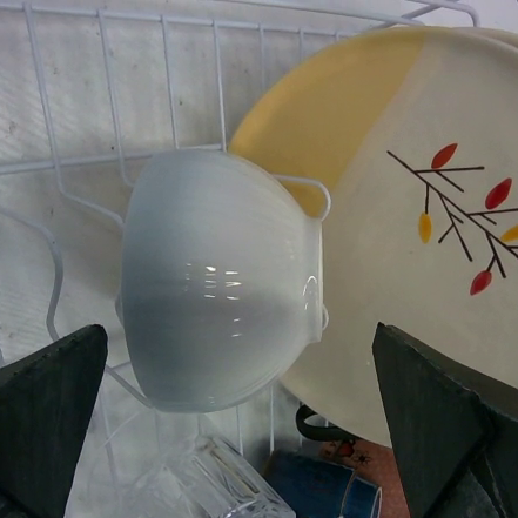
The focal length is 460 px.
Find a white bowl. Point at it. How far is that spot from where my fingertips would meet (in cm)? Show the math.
Where the fingertips would meet: pixel (234, 361), depth ≈ 14.8 cm
White bowl: pixel (222, 270), depth ≈ 15.6 cm
Ahead = object depth − fingertip depth = 15.6 − 14.8 = 0.8 cm
Right of the fingertips ≈ -0.5 cm
Down from the fingertips ≈ -2.9 cm
Distance = √(ahead² + right² + down²) = √(0.8² + (-0.5)² + (-2.9)²) = 3.0 cm
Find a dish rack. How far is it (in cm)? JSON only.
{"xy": [15, 138], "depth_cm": 20.8}
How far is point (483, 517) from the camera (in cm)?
8.0
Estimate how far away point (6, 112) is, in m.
0.20
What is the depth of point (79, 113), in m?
0.22
